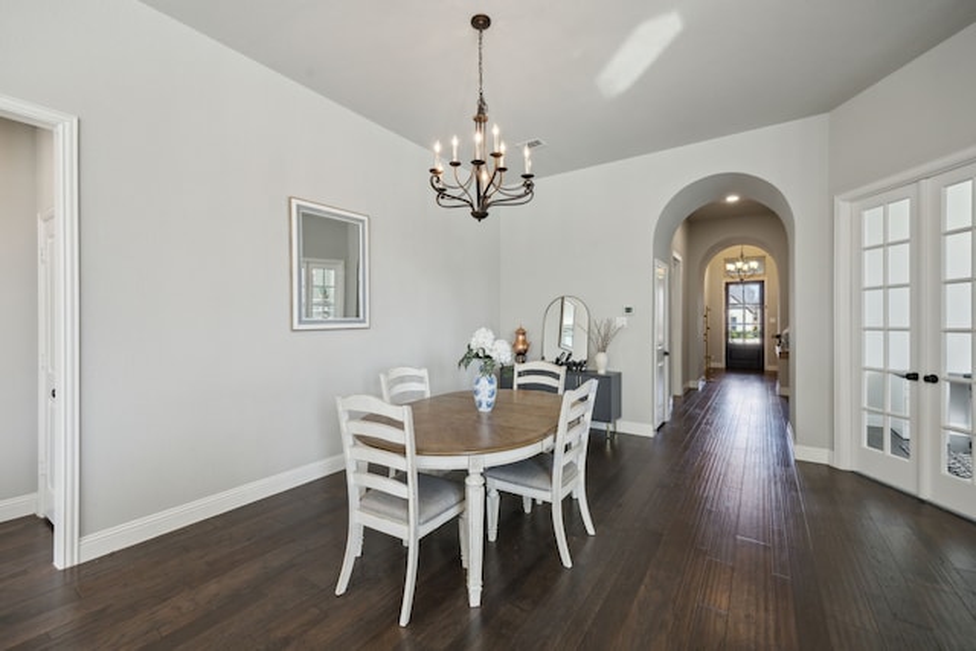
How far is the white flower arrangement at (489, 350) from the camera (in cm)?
246.5
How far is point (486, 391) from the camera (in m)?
2.480
